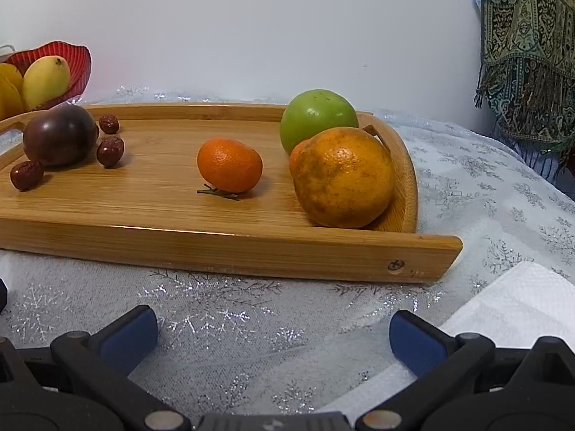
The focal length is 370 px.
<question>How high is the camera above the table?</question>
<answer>12.1 centimetres.</answer>
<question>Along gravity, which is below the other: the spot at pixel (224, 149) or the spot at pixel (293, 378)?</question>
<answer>The spot at pixel (293, 378).</answer>
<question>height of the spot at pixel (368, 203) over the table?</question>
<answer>3.5 centimetres.</answer>
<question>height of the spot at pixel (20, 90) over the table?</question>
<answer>4.3 centimetres.</answer>
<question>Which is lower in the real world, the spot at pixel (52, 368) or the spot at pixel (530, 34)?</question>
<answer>The spot at pixel (52, 368).</answer>
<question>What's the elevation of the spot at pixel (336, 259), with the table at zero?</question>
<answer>1.8 centimetres.</answer>
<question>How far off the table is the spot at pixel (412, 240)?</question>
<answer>2.9 centimetres.</answer>
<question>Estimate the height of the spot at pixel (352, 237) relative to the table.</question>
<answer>2.9 centimetres.</answer>
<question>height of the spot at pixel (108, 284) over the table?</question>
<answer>0.0 centimetres.</answer>
